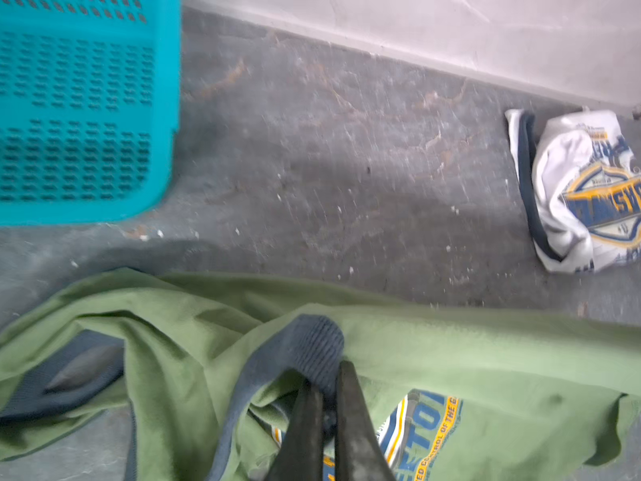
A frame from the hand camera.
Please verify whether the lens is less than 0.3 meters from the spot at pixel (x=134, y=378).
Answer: yep
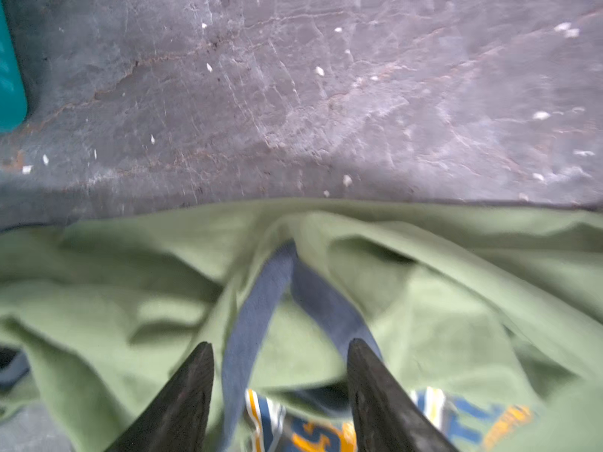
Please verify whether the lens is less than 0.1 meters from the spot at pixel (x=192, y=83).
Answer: nope
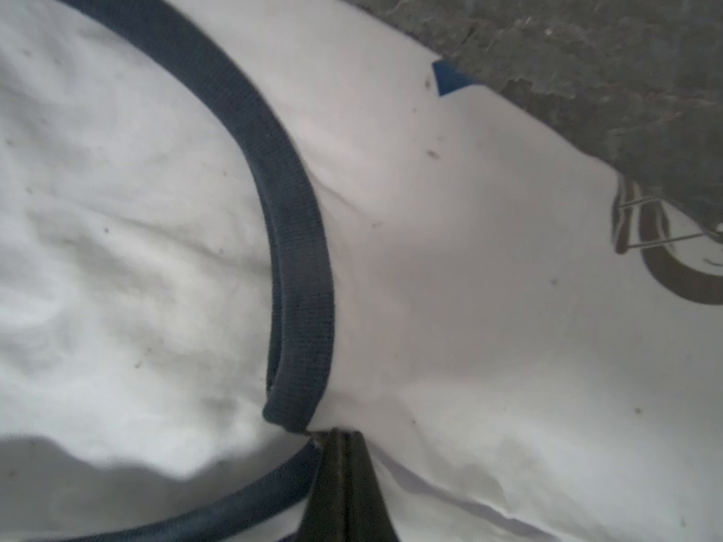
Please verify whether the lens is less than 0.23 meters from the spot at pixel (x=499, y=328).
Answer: yep
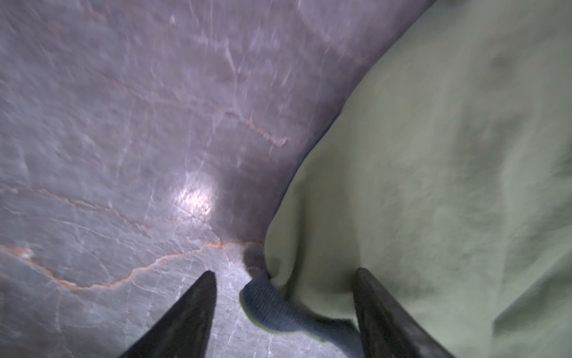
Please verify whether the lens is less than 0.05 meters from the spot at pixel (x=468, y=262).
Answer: nope
